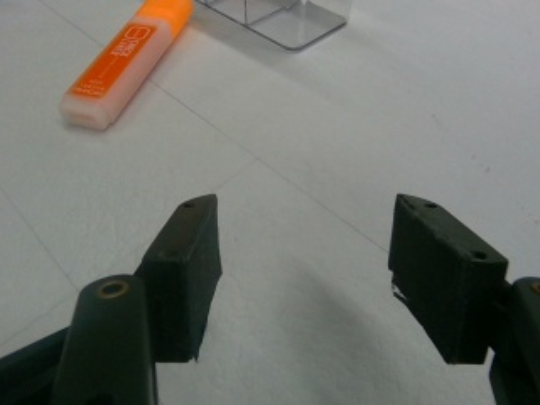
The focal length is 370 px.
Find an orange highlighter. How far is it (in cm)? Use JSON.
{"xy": [95, 98], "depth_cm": 17.5}
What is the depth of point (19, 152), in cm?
17.4
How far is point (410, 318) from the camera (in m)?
0.130
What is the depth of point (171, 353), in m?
0.073
